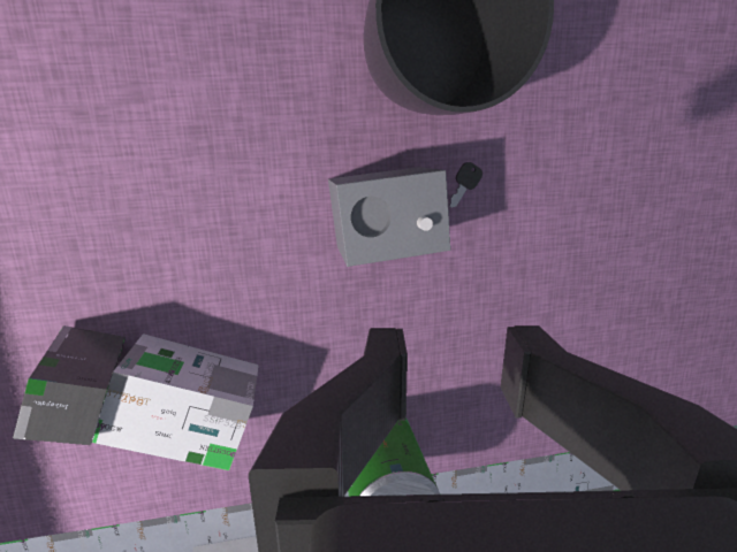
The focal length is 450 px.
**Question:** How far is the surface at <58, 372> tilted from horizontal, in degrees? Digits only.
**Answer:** 90

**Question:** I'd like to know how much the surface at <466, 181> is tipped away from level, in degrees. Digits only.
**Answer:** 1

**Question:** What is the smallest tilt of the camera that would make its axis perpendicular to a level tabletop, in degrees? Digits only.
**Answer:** 18

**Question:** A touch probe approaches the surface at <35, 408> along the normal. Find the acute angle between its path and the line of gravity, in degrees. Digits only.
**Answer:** 10

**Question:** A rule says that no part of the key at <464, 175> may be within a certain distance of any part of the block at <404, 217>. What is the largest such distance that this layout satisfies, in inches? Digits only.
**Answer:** 1

